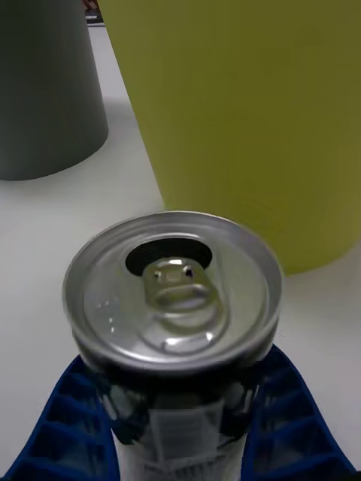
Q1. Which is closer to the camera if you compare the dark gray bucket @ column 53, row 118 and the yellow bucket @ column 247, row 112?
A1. The yellow bucket is in front.

